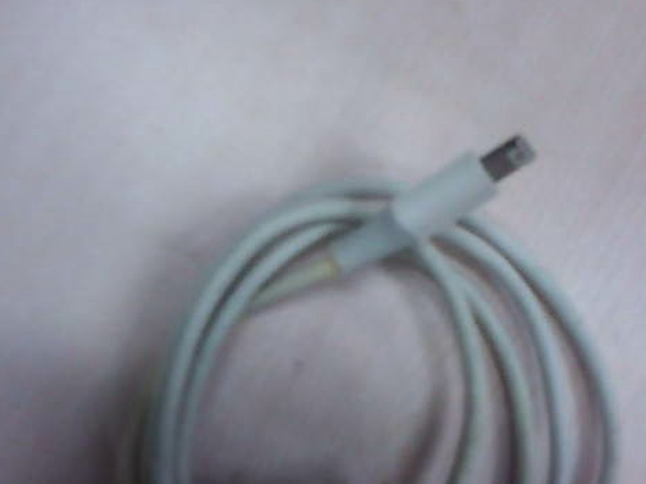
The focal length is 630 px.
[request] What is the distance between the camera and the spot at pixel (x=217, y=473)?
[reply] 0.103 meters
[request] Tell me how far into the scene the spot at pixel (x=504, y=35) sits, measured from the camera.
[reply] 0.112 meters
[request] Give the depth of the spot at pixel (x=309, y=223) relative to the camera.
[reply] 0.105 meters
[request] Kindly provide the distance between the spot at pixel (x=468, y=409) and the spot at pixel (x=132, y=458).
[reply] 0.057 meters
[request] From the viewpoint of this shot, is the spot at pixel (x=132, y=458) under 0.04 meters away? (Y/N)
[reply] N
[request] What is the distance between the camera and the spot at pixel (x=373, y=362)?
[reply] 0.108 meters
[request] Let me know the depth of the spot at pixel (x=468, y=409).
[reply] 0.110 meters
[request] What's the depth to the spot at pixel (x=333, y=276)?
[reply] 0.104 meters
